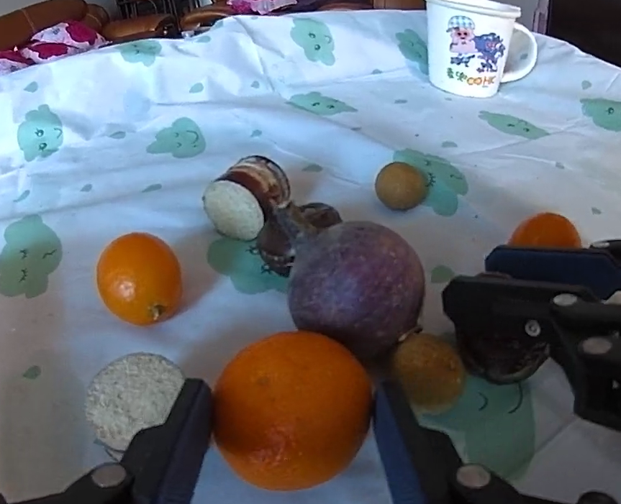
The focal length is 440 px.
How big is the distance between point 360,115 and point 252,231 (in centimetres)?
17.7

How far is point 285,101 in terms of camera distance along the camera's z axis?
0.38m

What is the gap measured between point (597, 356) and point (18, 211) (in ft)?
1.03

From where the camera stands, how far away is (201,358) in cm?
15.9

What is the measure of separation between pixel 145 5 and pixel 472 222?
4146 mm

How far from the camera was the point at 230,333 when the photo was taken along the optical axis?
16.9cm

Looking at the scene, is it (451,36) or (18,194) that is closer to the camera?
(18,194)

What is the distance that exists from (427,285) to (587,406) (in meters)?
0.11

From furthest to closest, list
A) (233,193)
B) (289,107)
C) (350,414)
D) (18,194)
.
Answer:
(289,107) → (18,194) → (233,193) → (350,414)

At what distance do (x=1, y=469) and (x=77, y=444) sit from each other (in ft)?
0.11

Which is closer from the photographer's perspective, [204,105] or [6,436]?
[6,436]

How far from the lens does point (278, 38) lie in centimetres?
40.8

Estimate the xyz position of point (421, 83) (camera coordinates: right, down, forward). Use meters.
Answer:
(0.116, -0.177, 0.427)

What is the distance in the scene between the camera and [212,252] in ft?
0.69

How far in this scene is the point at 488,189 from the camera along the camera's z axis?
24.9 cm

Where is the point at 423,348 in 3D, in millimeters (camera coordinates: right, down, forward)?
(36, 31, 136)

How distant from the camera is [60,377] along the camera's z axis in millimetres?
149

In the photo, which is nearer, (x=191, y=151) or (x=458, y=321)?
(x=458, y=321)

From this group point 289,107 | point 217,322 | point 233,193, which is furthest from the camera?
point 289,107

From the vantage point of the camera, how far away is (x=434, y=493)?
0.230 ft

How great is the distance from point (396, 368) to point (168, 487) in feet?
0.28

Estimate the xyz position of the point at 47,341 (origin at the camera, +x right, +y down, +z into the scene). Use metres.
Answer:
(-0.114, 0.037, 0.163)

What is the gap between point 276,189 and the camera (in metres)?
0.21
